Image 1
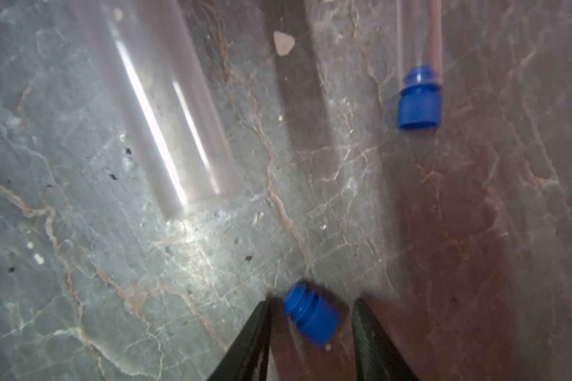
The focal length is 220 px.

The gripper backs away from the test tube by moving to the left.
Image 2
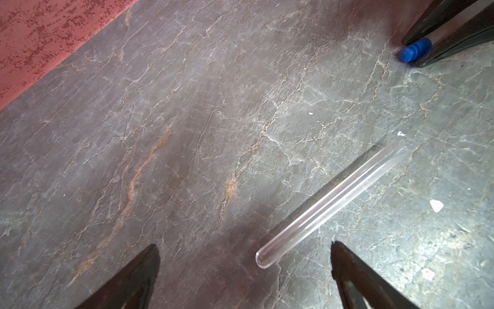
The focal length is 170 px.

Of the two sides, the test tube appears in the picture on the right.
